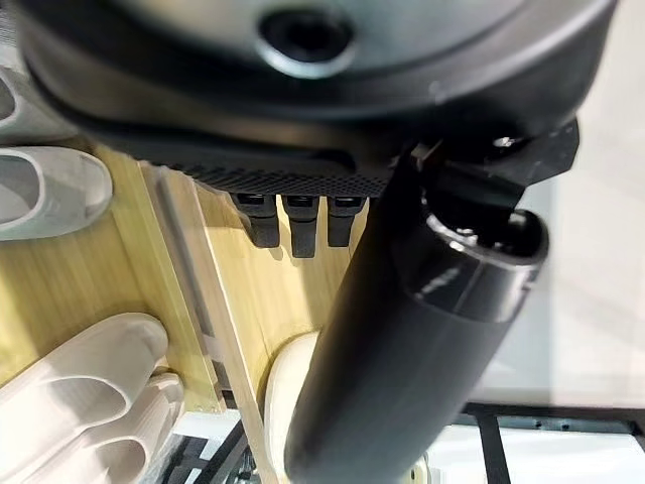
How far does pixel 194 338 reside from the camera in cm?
45.1

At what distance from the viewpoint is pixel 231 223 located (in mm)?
166

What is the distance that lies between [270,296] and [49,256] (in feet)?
1.06

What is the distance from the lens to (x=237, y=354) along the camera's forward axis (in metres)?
0.18

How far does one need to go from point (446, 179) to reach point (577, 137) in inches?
1.22

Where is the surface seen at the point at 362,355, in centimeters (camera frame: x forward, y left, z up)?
(6.6, -0.5, -2.2)

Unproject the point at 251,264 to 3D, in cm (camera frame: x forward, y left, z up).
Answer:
(18.1, 5.1, -0.6)

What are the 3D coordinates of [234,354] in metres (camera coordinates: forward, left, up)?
(0.179, 0.060, -0.058)

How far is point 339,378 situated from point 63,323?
1.391 ft

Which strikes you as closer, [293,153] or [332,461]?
[293,153]

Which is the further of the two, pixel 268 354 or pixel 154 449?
pixel 154 449

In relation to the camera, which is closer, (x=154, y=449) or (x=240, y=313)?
(x=240, y=313)

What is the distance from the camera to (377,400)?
0.225 feet

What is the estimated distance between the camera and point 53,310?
347 mm

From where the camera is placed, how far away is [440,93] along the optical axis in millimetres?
45

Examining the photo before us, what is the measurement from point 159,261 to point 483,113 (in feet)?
1.50

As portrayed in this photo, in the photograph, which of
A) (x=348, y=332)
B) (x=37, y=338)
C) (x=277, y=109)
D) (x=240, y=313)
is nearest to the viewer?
(x=277, y=109)

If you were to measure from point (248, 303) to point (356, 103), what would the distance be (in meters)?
0.15

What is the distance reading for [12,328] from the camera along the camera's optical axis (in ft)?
1.03

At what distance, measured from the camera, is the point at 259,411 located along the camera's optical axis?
0.642 ft

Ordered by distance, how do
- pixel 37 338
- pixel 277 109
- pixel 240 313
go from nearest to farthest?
pixel 277 109 → pixel 240 313 → pixel 37 338

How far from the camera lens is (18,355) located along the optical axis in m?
0.31

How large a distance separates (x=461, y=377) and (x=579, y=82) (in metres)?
0.06
